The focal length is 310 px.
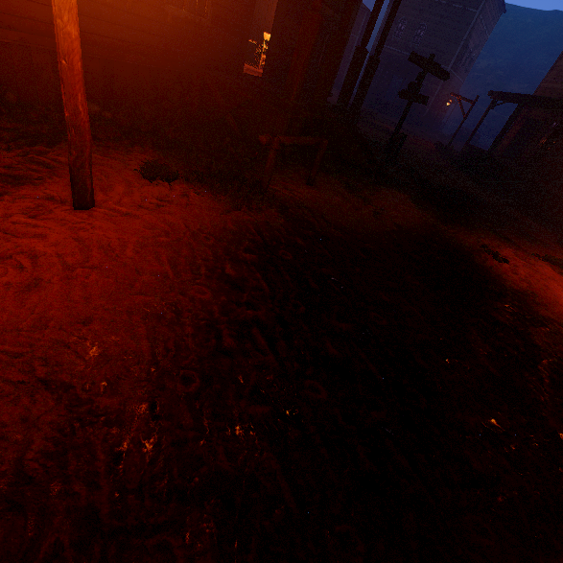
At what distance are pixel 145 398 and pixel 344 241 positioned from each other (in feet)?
12.2

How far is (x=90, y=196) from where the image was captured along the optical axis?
11.2 ft

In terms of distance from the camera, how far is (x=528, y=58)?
51.4 meters

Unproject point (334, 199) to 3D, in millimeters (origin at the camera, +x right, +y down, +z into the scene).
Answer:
(1070, -1640, 6256)

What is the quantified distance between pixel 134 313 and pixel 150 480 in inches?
51.3

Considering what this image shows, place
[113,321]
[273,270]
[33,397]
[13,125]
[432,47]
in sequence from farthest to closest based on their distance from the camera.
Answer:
[432,47] → [13,125] → [273,270] → [113,321] → [33,397]

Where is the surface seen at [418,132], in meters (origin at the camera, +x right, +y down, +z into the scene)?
(11.75, -12.68, 26.47)

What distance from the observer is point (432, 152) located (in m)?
18.4

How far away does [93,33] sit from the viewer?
540 cm

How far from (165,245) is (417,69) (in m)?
35.8

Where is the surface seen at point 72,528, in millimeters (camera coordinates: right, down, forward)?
(-994, 1179, 1443)

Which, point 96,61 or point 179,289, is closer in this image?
point 179,289

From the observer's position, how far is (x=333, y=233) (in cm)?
498

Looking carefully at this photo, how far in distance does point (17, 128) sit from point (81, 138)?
251 centimetres

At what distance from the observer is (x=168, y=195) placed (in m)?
4.33

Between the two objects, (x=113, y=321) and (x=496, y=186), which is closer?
(x=113, y=321)

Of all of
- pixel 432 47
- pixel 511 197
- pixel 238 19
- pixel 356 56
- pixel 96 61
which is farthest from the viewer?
pixel 432 47

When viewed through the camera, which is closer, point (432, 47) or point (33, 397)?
point (33, 397)

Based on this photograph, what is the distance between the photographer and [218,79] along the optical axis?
7292mm

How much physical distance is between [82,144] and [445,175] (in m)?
13.6

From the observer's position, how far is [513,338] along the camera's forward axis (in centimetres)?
408

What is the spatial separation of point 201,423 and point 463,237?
708cm

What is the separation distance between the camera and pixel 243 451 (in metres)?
1.94
